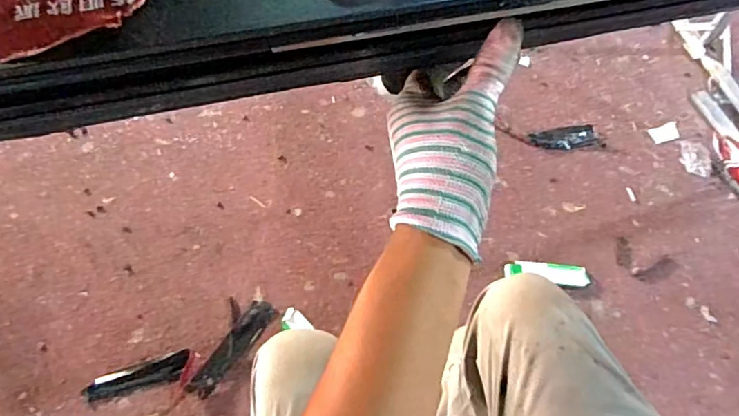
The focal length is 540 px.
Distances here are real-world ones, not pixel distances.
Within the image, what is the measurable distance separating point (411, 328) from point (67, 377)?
103.4 centimetres

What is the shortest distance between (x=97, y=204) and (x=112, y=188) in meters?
0.051

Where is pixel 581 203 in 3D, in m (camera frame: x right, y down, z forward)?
(0.541, -0.011, 1.379)

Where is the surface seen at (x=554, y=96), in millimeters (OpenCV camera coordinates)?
(538, -324, 1571)

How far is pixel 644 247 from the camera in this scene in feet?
4.353

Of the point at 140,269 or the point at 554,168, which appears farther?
the point at 554,168

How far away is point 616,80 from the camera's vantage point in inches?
63.63

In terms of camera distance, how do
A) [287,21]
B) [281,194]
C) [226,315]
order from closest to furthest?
[287,21] → [226,315] → [281,194]

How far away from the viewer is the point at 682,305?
1.249 meters

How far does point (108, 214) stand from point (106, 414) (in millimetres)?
465

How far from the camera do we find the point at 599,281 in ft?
4.177

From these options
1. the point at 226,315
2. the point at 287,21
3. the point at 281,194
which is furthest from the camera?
the point at 281,194

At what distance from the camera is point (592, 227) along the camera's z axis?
4.484ft

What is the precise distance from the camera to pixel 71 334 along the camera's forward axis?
1140 millimetres

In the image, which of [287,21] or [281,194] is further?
[281,194]

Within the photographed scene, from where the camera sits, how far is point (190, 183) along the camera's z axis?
4.413 feet

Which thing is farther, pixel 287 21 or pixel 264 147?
pixel 264 147

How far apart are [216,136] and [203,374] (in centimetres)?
61.4

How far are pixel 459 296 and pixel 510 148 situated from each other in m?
1.178

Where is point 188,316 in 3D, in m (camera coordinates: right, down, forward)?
(-0.393, 0.235, 1.179)

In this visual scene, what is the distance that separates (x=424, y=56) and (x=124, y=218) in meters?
1.126

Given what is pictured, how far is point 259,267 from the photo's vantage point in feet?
4.079

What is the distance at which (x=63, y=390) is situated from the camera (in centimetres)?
108.6
